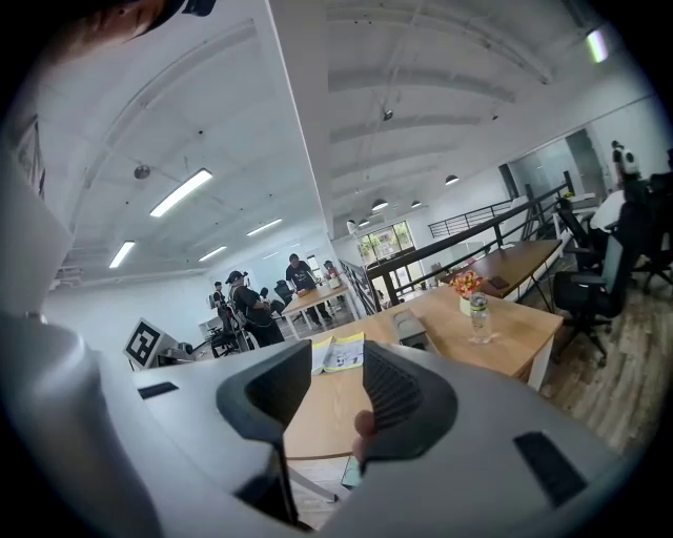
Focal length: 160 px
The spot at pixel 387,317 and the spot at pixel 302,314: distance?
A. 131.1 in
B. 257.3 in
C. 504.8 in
A.
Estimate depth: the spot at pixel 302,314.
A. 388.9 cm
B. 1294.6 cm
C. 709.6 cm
A.
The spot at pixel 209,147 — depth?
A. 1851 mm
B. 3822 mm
A.
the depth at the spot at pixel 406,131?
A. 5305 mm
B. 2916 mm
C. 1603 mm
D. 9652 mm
B.
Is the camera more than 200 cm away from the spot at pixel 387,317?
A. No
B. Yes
A.
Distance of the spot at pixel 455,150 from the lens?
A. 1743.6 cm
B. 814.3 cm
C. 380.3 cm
C.
